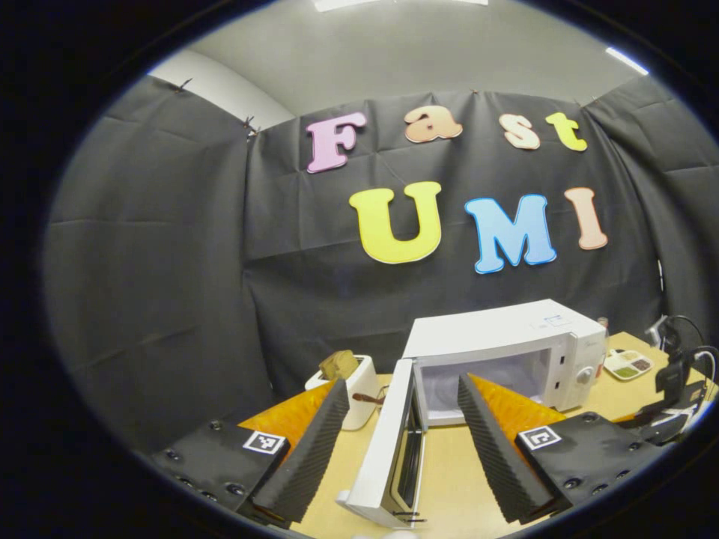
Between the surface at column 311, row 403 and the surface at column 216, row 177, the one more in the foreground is the surface at column 311, row 403.
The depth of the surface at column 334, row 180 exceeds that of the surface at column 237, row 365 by 180 millimeters.
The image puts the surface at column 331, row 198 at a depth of 942 millimeters.
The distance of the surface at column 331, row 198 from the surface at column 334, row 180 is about 101 millimeters.
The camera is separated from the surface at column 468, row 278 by 815 millimeters.
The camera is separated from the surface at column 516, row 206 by 782 millimeters.
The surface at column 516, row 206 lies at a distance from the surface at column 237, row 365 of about 1317 millimeters.
